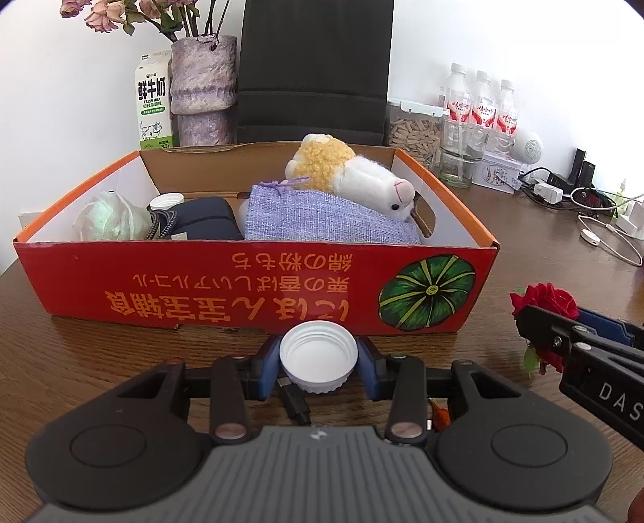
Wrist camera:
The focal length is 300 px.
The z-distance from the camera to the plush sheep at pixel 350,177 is 244 millimeters.
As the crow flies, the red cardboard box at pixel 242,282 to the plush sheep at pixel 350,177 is 140 millimeters.
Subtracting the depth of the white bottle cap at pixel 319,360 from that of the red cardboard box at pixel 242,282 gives 25 millimeters.
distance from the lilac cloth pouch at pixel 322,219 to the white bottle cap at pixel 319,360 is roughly 104 millimeters
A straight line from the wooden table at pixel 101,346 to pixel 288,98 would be 457 millimeters long.
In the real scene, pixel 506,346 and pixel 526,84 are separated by 649 millimeters, point to point.
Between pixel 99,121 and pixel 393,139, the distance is 716 millimeters.
